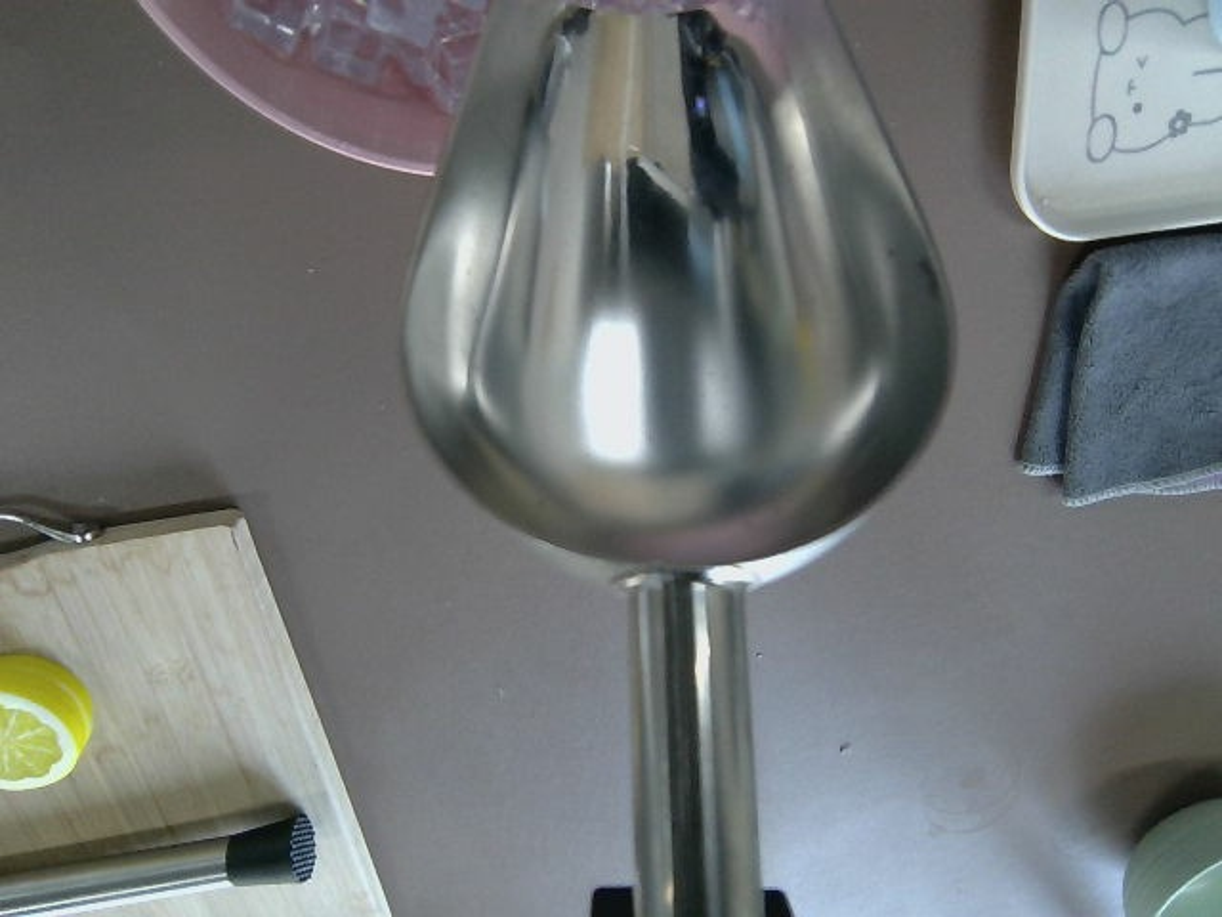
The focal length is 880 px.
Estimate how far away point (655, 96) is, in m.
0.118
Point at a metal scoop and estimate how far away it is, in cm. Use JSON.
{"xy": [676, 295], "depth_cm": 12.0}
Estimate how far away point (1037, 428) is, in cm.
41.1
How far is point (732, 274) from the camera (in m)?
0.121
